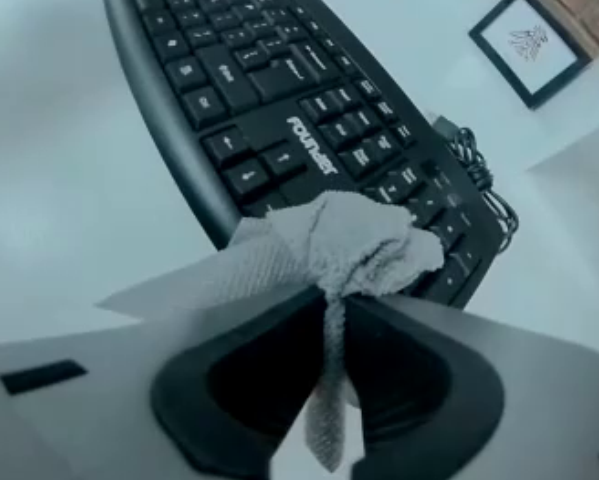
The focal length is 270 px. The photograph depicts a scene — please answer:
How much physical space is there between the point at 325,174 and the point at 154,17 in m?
0.145

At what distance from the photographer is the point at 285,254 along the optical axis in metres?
0.113

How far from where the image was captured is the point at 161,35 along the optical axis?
125mm

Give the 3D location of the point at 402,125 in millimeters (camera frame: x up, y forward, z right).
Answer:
(70, 153, 64)

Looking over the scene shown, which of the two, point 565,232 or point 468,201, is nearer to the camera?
point 468,201

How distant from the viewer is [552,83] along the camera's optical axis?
237mm

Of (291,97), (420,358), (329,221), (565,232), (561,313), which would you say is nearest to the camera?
(420,358)

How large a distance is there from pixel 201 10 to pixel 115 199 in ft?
0.425

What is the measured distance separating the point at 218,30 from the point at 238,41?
0.017m

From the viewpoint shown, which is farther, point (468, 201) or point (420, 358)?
point (468, 201)

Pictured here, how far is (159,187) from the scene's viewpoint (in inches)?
5.02

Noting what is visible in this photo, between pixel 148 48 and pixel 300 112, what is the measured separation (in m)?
0.097

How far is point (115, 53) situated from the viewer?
0.432 ft

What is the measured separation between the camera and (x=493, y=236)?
15.4 cm

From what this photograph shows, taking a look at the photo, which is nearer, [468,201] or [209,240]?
[209,240]

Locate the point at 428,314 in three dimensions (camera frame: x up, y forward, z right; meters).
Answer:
(-0.026, 0.085, 0.040)

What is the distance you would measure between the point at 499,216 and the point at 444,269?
7.5 centimetres

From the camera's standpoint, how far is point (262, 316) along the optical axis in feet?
0.292

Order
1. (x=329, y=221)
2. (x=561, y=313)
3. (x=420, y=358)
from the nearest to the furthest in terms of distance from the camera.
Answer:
(x=420, y=358), (x=329, y=221), (x=561, y=313)

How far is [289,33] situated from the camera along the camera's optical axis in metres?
0.147

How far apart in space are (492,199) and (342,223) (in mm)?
136

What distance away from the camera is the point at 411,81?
0.207 meters

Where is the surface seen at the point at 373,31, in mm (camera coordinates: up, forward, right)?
(202, 213, 70)
